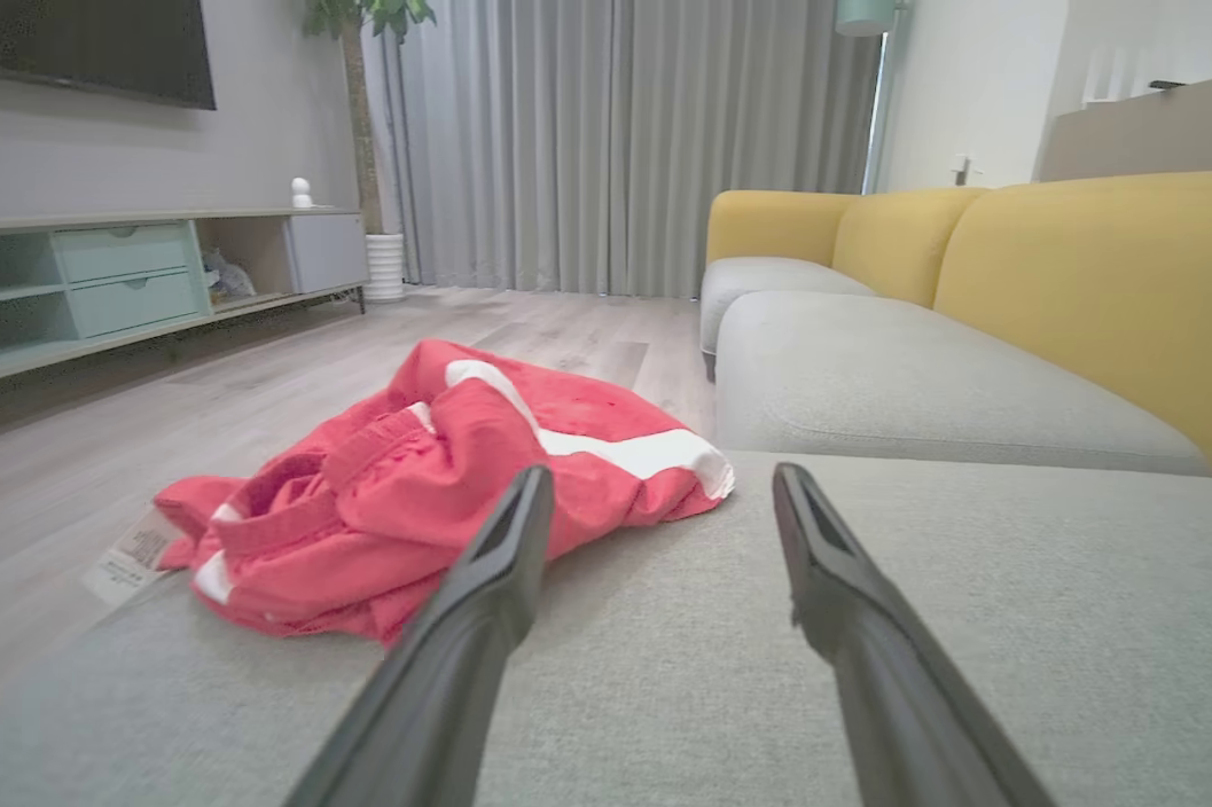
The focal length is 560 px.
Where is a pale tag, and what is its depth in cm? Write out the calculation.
Position in the image: (131, 556)
Edge pixels: (116, 541), (153, 581)
Span in the image = √((153 − 116)² + (581 − 541)²) = 54 px
Real span ≈ 2.9 cm
Distance = focal length × real span ÷ span in the image = 560 × 2.9 ÷ 54 = 30.1 cm
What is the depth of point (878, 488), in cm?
41.7
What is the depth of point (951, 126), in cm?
221.7
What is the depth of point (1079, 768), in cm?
20.6
